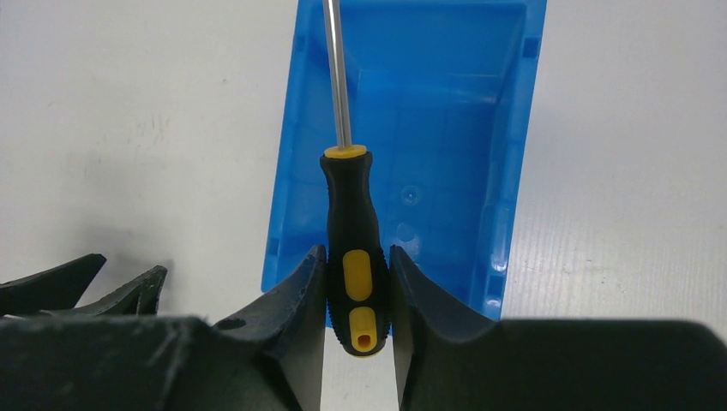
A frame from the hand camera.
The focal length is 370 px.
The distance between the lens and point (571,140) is 11.6 inches.
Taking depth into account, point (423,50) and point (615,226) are 8.0 inches apart.
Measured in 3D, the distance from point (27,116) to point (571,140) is 23.7 inches.
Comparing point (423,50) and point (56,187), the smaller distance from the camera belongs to point (423,50).
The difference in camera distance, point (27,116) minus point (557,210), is 5.9 inches.
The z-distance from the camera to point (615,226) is 11.3 inches.
